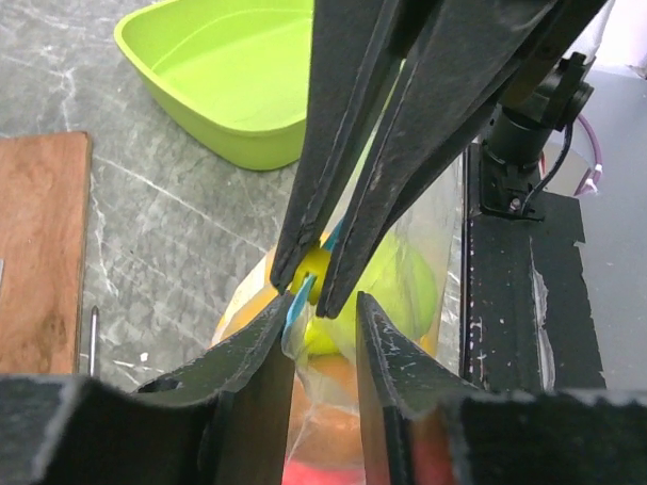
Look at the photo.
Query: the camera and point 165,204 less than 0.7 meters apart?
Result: Yes.
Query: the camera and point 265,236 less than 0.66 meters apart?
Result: Yes.
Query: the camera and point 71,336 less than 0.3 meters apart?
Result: No.
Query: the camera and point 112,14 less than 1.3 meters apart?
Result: Yes.
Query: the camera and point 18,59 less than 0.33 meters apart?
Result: No.
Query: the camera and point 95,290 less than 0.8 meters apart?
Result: Yes.
